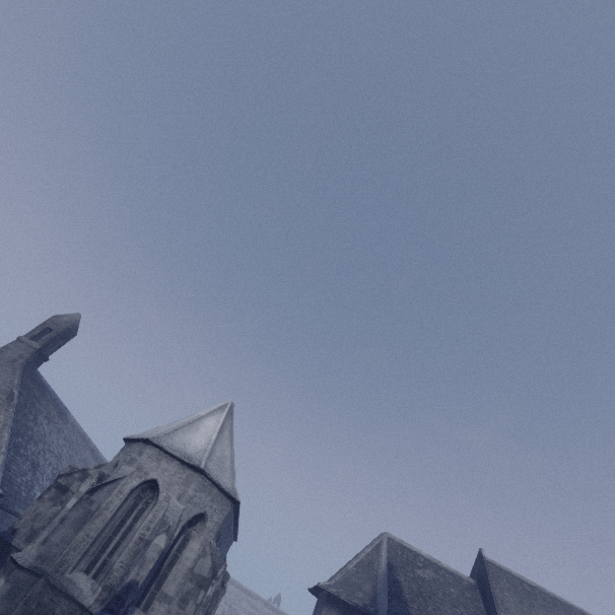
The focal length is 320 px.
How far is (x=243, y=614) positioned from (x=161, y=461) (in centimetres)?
6004

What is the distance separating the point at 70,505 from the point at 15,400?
33.7ft

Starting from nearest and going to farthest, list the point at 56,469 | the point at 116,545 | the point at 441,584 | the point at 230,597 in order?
the point at 116,545, the point at 441,584, the point at 56,469, the point at 230,597

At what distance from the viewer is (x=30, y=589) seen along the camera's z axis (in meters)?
10.6

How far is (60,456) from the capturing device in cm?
2288

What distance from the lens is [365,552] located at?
19769mm

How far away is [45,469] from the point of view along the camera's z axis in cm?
2031

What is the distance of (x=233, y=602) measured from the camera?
180 ft

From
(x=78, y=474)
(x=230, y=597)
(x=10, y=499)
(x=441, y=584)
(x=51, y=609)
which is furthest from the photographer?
(x=230, y=597)

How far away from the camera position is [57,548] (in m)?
11.3

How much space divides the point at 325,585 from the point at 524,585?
41.8 feet

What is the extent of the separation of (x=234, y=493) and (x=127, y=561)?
4938 mm

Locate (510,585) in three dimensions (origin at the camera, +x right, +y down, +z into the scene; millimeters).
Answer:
(12242, 16846, 19695)

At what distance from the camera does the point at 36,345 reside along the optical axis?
2056 centimetres

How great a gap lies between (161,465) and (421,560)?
1721cm

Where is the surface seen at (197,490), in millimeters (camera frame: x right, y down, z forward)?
(-4827, 7999, 13870)

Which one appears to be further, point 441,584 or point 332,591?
point 441,584

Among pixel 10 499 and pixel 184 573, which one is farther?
pixel 10 499

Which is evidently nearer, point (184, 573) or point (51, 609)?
point (51, 609)

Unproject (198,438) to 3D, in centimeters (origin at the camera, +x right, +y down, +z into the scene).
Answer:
(-546, 657, 1588)

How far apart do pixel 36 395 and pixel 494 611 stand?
99.4ft

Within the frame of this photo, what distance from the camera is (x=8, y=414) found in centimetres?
1725

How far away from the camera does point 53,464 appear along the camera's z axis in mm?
21546
